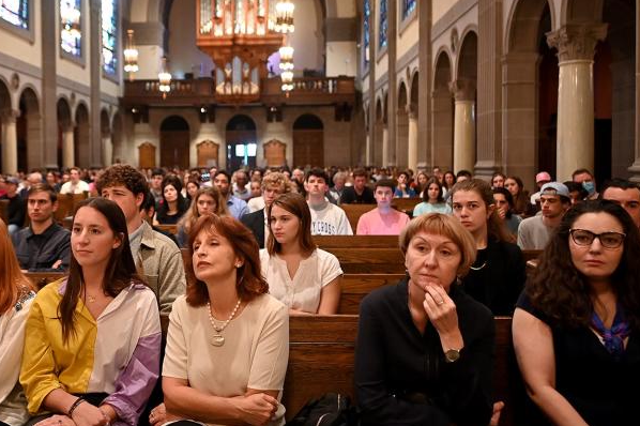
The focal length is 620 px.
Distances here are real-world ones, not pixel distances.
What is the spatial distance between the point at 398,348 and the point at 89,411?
123cm

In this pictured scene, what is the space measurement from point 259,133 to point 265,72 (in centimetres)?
355

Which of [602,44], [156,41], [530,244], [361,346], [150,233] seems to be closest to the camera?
[361,346]

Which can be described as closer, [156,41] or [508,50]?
[508,50]

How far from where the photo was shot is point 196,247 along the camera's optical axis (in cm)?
249

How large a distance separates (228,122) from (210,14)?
6599mm

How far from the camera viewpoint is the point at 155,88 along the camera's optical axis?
29.7 m

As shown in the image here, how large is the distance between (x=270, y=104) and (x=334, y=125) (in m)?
3.87

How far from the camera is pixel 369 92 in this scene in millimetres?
26551

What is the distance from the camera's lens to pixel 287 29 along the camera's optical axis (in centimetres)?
1872

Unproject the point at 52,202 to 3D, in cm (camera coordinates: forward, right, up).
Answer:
(474, -214, 8)

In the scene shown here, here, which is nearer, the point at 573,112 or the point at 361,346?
the point at 361,346

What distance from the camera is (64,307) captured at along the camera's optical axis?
2.56 m

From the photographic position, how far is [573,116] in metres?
9.35

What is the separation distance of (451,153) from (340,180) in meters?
5.01

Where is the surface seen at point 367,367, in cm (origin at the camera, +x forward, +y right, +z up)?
(237, 17, -57)

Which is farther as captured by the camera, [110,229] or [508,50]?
[508,50]

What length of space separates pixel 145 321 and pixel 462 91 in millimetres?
12461

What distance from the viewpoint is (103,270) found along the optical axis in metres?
2.70

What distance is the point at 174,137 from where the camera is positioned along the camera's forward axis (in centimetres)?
3144

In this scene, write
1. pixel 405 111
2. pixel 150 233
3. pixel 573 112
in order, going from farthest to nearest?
pixel 405 111 > pixel 573 112 > pixel 150 233

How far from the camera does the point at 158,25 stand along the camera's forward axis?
102ft

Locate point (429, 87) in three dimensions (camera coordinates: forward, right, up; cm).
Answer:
(1640, 283, 330)
